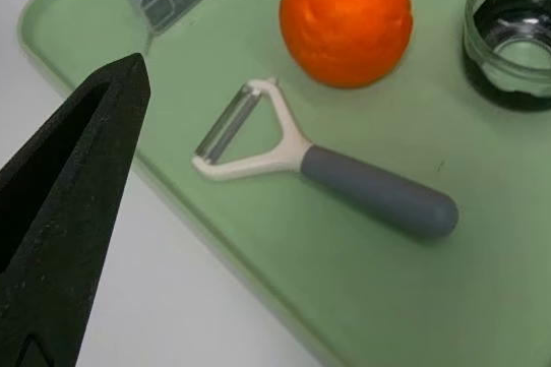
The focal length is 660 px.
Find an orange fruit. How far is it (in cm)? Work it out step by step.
Position in the image: (347, 5)
Edge pixels: (280, 14), (411, 14)
Size in pixels = 411 - 280 = 131 px
Physical size: about 6.9 cm
Depth = focal length * physical size / size in pixels = 660 * 6.9 / 131 = 34.8 cm
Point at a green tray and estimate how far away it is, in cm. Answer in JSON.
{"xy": [450, 323], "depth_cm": 31.4}
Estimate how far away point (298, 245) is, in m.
0.341
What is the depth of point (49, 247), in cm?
7.9
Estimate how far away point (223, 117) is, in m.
0.383
